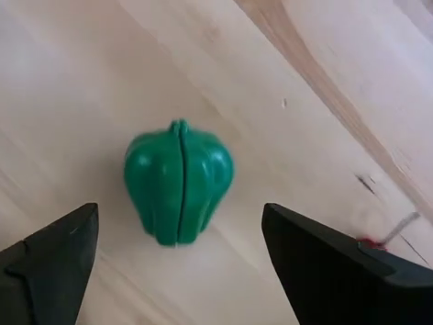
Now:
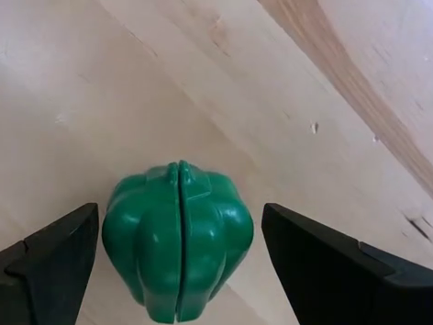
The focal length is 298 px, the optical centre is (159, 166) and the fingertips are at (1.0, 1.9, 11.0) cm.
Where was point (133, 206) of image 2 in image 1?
[146, 150]
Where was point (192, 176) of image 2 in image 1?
[189, 128]
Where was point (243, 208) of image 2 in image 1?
[227, 154]
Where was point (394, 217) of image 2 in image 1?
[346, 174]
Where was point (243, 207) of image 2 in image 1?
[227, 153]
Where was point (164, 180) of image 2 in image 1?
[168, 132]
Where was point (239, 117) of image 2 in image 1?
[227, 94]
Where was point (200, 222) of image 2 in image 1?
[196, 157]
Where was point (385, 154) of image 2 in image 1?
[338, 126]
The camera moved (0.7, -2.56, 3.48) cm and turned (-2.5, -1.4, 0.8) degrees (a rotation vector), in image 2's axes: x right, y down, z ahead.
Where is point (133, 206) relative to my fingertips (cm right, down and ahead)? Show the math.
In image 1: (146, 150)
Lens distortion: small
Corrected for the turn = (146, 150) rotated by (2.5, 1.4, -0.8) degrees = (153, 137)
Disparity in y = 137 − 206 = -69 px
Pixels from centre = 137 − 166 = -29 px
Depth = (focal length × move down − pixels from centre × move ahead) ÷ disparity = (298 × (-2.56) − (-29) × 3.48) ÷ (-69) = (-762.88 − (-100.92)) ÷ (-69) = -661.96 ÷ (-69) = 9.6 cm
Right of the camera = (x − centre x) × depth ÷ focal length = (133 − 159) × 9.6 ÷ 298 = -0.8 cm
Down from the camera = (y − centre y) × depth ÷ focal length = (206 − 166) × 9.6 ÷ 298 = 1.3 cm
Offset = (right, down, depth) − fingertips = (-0.8, 1.3, 9.6) − (1.0, 1.9, 11.0) = (-1.8, -0.6, -1.4) cm
Is that point where the fingertips would close? maybe
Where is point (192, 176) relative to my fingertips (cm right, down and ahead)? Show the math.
In image 1: (189, 128)
Lens distortion: small
Corrected for the turn = (189, 128) rotated by (2.5, 1.4, -0.8) degrees = (196, 114)
Disparity in y = 114 − 176 = -62 px
Pixels from centre = 114 − 166 = -52 px
Depth = (focal length × move down − pixels from centre × move ahead) ÷ disparity = (298 × (-2.56) − (-52) × 3.48) ÷ (-62) = (-762.88 − (-180.96)) ÷ (-62) = -581.92 ÷ (-62) = 9.4 cm
Right of the camera = (x − centre x) × depth ÷ focal length = (192 − 159) × 9.4 ÷ 298 = 1.0 cm
Down from the camera = (y − centre y) × depth ÷ focal length = (176 − 166) × 9.4 ÷ 298 = 0.3 cm
Offset = (right, down, depth) − fingertips = (1.0, 0.3, 9.4) − (1.0, 1.9, 11.0) = (0.0, -1.6, -1.6) cm
Is that point where the fingertips would close? no
